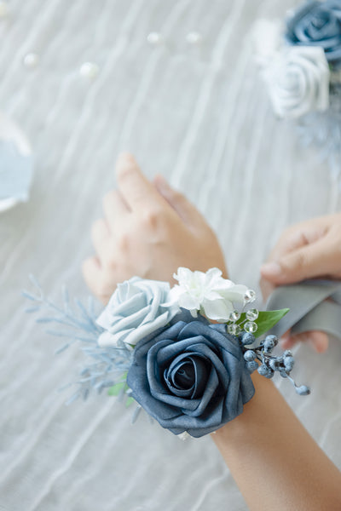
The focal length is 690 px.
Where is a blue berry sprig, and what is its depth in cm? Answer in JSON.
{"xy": [268, 359], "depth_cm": 38.1}
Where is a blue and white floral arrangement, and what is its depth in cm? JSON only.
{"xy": [175, 347], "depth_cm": 36.8}
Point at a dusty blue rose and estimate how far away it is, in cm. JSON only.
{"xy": [190, 376], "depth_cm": 37.0}
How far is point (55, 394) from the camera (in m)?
0.512
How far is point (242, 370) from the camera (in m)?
0.376
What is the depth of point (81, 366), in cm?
52.2
